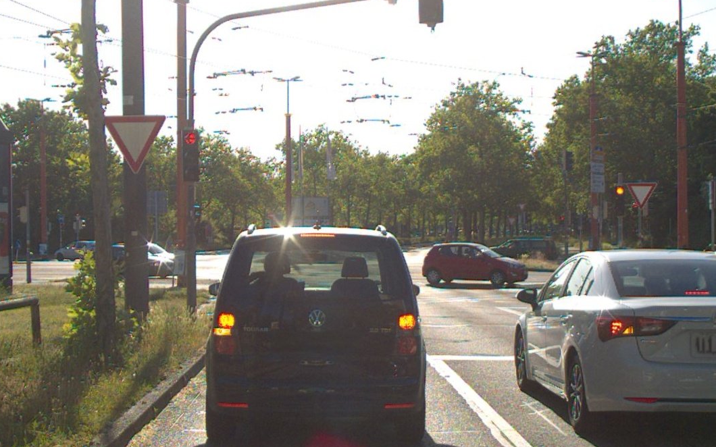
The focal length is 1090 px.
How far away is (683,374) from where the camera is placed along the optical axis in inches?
322

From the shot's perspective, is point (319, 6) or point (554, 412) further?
point (319, 6)

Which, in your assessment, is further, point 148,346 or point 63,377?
point 148,346

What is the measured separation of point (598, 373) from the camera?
8.67 metres

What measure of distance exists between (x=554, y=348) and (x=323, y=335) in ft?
10.1

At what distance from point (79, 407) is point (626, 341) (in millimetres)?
4300

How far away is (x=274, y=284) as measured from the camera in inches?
381

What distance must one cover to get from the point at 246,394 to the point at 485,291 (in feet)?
92.8

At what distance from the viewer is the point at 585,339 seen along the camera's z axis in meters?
8.94

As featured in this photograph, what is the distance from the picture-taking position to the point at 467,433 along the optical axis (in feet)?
29.1

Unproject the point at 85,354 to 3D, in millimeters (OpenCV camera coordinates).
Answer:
(-2818, 1291, 11194)

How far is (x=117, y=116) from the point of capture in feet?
48.1

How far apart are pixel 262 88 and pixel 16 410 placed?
25.0 metres

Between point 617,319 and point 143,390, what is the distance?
14.4 feet

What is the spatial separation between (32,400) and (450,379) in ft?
18.1

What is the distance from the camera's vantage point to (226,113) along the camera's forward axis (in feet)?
109

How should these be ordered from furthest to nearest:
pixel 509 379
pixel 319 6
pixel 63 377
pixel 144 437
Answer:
pixel 319 6 → pixel 509 379 → pixel 63 377 → pixel 144 437

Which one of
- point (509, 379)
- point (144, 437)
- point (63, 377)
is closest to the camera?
point (144, 437)

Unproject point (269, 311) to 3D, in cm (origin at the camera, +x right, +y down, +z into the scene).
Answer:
(-65, 62, 798)

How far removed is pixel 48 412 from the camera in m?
8.43

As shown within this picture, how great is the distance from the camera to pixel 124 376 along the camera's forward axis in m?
11.0

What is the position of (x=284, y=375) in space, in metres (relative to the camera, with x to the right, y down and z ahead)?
(-0.54, 1.06, 7.98)

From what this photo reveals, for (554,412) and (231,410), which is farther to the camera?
(554,412)
